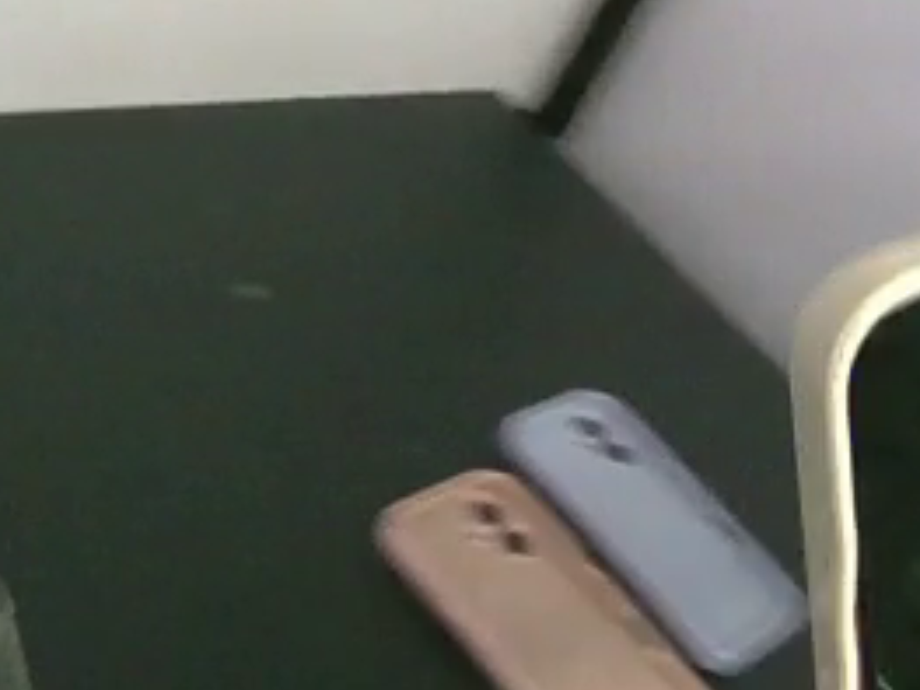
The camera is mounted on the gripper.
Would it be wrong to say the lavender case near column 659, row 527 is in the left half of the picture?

yes

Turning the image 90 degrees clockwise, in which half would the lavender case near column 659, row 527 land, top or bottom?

bottom

